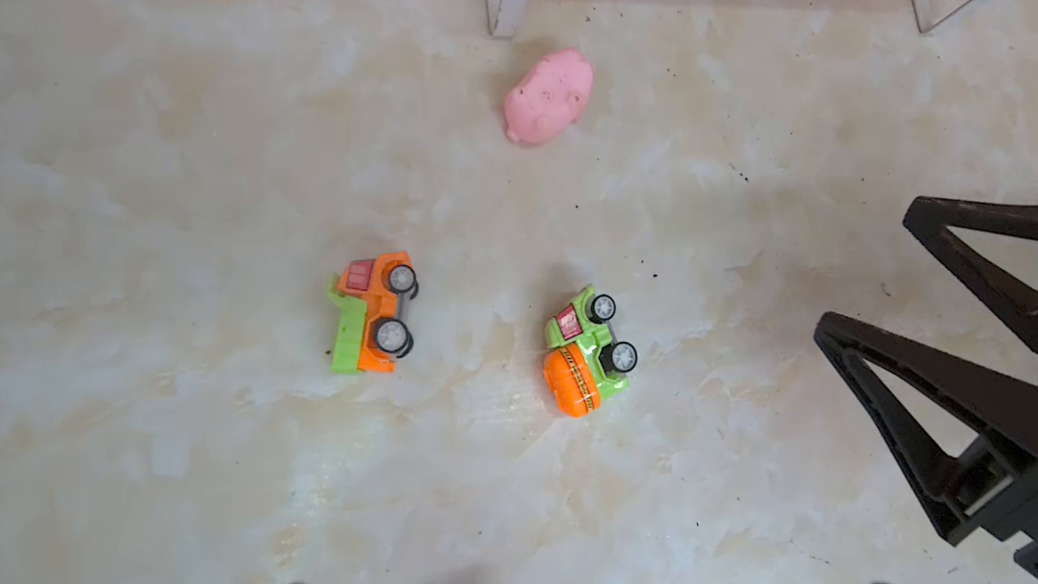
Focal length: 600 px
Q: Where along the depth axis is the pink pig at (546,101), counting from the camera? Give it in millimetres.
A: 282
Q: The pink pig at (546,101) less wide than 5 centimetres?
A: yes
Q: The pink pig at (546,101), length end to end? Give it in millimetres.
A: 51
